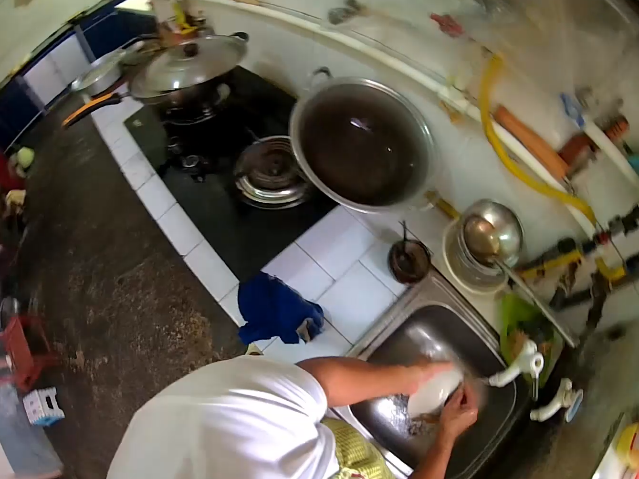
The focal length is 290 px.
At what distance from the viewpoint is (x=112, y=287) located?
1340 millimetres

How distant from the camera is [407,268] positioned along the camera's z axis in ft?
2.091

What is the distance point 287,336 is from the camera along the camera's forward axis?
0.606m

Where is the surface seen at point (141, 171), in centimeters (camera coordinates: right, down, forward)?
(-53.7, -22.0, 76.0)

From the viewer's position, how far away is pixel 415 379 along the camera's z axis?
0.476 metres

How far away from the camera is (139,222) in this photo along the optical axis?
1608 millimetres

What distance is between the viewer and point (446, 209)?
710 millimetres

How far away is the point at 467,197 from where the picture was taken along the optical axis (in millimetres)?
657

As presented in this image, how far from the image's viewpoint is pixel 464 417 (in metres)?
0.420

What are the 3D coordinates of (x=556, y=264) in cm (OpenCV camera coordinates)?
(51.9, 3.9, 48.5)

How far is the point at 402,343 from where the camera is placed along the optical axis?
0.727 m

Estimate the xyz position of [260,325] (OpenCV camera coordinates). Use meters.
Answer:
(-0.131, 0.189, 0.620)
